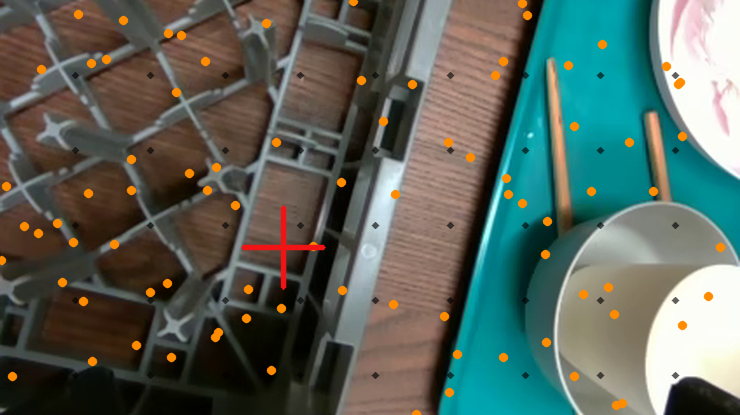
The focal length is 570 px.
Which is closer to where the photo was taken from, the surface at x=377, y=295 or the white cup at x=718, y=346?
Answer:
The white cup at x=718, y=346
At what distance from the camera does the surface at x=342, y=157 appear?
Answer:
Approximately 280 mm
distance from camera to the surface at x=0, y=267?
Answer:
Approximately 252 mm
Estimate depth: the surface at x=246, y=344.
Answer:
Approximately 281 mm
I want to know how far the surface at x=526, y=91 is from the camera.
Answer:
Approximately 295 mm
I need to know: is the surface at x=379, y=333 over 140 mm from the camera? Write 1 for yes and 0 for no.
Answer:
1
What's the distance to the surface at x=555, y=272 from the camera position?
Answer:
Approximately 269 mm
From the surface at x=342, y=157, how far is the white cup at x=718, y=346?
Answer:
Approximately 185 mm
